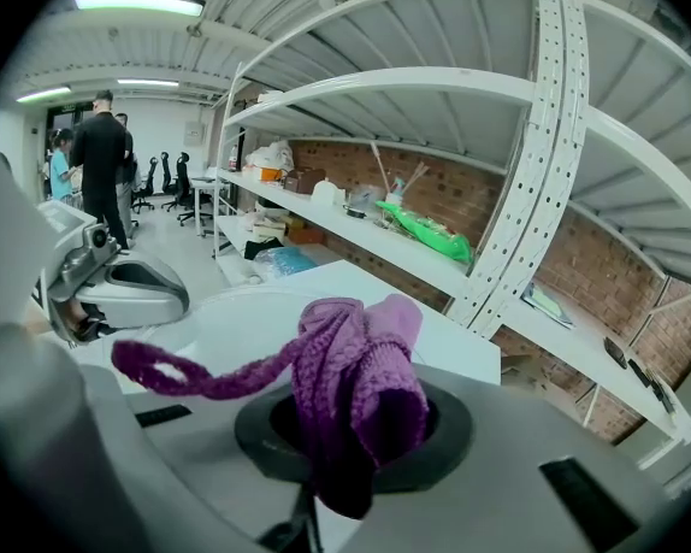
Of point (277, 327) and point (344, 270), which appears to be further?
point (344, 270)

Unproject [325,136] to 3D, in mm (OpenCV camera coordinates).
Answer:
(-162, -1037, 1141)

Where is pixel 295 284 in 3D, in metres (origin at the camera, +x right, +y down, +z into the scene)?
(-0.069, 0.012, 0.246)

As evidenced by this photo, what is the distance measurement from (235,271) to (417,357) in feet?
5.378

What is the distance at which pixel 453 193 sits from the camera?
2.672 ft

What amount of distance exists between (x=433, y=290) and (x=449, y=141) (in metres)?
0.810

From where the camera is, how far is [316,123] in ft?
2.842

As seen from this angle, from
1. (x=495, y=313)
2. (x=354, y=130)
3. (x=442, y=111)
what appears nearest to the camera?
(x=495, y=313)

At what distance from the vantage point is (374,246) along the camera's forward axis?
17.47 inches

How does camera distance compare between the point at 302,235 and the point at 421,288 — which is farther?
the point at 302,235

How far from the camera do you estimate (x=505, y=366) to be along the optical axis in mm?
489

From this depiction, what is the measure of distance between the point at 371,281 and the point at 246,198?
255.2 centimetres

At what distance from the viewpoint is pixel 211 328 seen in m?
0.149

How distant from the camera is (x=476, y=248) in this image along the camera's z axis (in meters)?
0.805

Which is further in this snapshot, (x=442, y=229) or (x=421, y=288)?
(x=421, y=288)

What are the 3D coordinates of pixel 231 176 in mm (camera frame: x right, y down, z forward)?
(-787, -671, 1036)

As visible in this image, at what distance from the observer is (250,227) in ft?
4.218

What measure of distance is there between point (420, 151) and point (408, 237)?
2.214 ft

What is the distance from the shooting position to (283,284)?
240 millimetres

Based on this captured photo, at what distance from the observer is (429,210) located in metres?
0.927

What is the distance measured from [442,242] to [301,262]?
77.7cm

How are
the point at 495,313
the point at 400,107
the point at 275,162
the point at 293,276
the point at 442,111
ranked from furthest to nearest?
1. the point at 275,162
2. the point at 400,107
3. the point at 442,111
4. the point at 495,313
5. the point at 293,276

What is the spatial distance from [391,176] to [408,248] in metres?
0.845
